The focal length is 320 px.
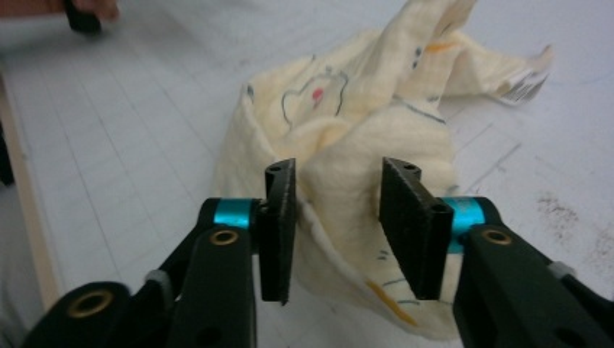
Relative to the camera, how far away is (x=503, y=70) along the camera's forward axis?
7.84 inches

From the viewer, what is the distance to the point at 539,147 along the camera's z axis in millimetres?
180

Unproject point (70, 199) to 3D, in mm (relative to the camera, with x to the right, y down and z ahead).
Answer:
(-141, 15, 186)

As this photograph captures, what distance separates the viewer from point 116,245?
0.539 ft

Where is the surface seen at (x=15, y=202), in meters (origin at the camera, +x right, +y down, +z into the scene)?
(-0.181, 0.018, 0.194)

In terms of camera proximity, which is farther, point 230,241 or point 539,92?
point 539,92

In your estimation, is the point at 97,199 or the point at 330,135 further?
the point at 97,199

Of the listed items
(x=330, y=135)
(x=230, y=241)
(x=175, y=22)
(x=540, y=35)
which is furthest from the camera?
(x=175, y=22)

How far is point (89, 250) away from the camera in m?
0.164

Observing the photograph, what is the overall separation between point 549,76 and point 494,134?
2.96 inches

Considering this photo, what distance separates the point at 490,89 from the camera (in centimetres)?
19.8

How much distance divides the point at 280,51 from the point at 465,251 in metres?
0.233

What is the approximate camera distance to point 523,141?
18.3cm

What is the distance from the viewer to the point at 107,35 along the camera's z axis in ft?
1.001

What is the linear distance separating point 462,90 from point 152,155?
202 millimetres

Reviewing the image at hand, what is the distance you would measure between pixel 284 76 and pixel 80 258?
0.151 m

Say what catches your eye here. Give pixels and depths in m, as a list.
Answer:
- cloth (348, 174): 0.108 m

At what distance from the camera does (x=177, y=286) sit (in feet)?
0.211
